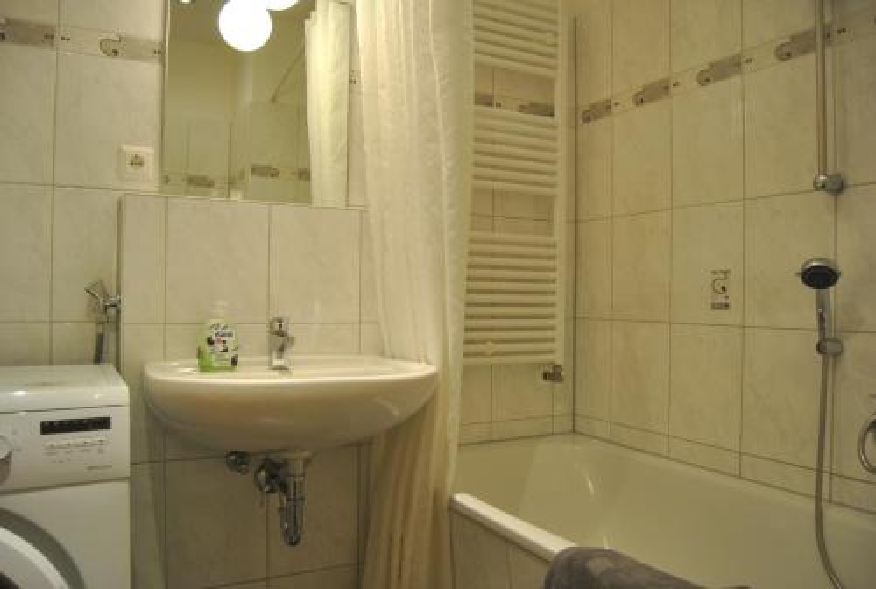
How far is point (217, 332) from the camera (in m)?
1.463
